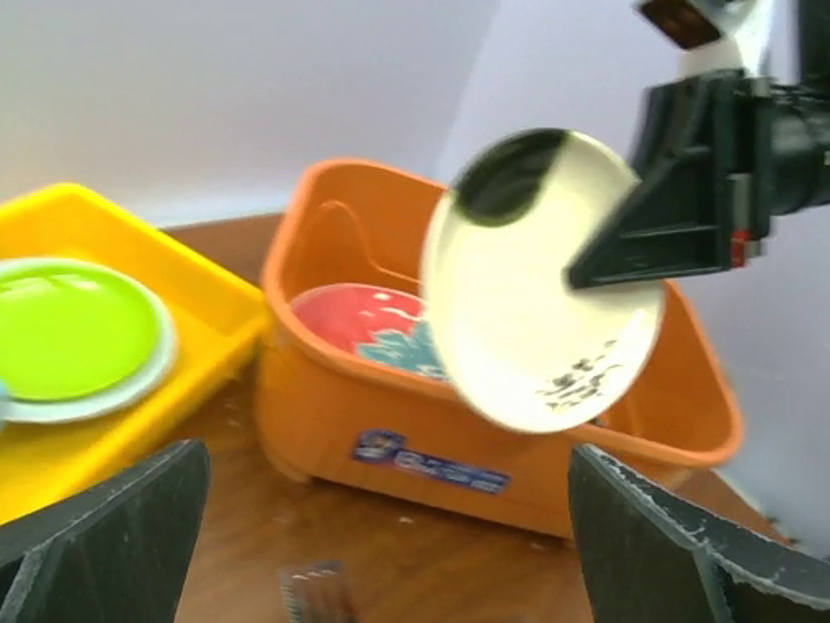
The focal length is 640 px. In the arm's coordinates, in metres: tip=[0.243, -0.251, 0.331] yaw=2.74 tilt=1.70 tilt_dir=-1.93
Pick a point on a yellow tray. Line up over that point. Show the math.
Yellow tray: at (35, 465)
Going straight down, the gripper lands: below the image
Error right in the image ~ -0.171 m
Error up in the image ~ 0.198 m
Image right, in the arm's axes = (cos(yaw), sin(yaw)) = (cos(2.74), sin(2.74)) = (-0.920, 0.391)
Image up, in the arm's axes = (-sin(yaw), cos(yaw)) = (-0.391, -0.920)
Move = error right * image right + error up * image up = -0.171 * (-0.920, 0.391) + 0.198 * (-0.391, -0.920) = (0.080, -0.249) m
Target = tip + move = (0.243, -0.251) + (0.080, -0.249) = (0.323, -0.500) m
Length of the move = sqrt(0.080**2 + (-0.249)**2) = 0.262 m
Lined up before moving (within 0.02 m)? 0.262 >= 0.02, so no
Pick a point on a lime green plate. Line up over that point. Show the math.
Lime green plate: at (62, 332)
Going straight down, the gripper lands: below the image
Error right in the image ~ -0.190 m
Error up in the image ~ 0.294 m
Image right, in the arm's axes = (cos(yaw), sin(yaw)) = (cos(2.74), sin(2.74)) = (-0.920, 0.391)
Image up, in the arm's axes = (-sin(yaw), cos(yaw)) = (-0.391, -0.920)
Move = error right * image right + error up * image up = -0.190 * (-0.920, 0.391) + 0.294 * (-0.391, -0.920) = (0.060, -0.345) m
Target = tip + move = (0.243, -0.251) + (0.060, -0.345) = (0.303, -0.596) m
Length of the move = sqrt(0.060**2 + (-0.345)**2) = 0.350 m
Lined up before moving (within 0.02 m)? 0.350 >= 0.02, so no
